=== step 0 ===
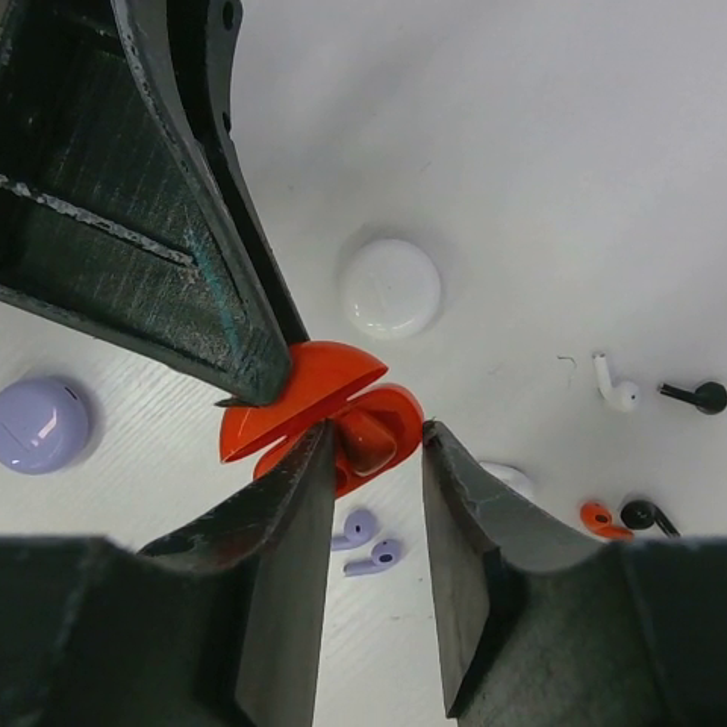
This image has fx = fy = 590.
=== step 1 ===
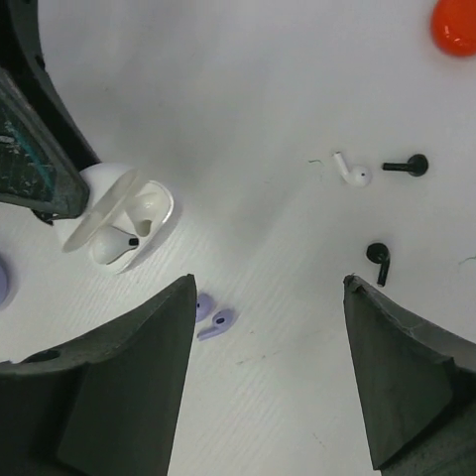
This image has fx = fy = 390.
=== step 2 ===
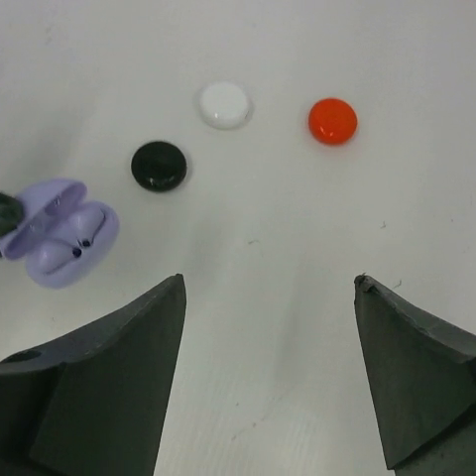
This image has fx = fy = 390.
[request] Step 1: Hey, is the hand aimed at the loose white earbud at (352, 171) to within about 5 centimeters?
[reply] No.
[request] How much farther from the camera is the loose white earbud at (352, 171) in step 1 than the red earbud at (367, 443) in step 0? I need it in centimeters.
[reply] 13.1
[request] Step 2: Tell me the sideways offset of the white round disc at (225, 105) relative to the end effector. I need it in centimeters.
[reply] left 4.4
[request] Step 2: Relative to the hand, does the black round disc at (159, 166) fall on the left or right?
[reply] left
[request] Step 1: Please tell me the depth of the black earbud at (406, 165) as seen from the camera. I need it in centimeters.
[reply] 27.8
